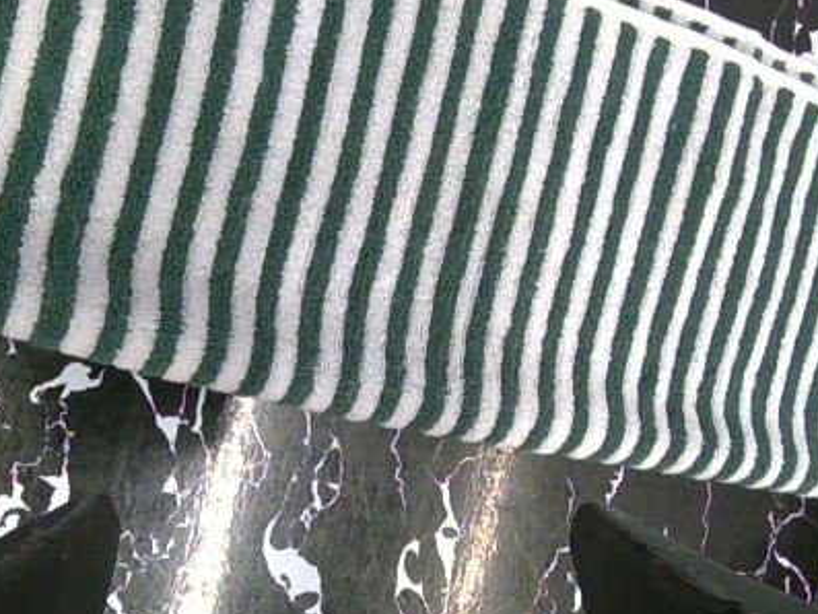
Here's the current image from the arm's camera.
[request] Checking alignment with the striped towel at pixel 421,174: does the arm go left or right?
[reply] right
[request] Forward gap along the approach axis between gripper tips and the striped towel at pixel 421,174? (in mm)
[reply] around 165 mm
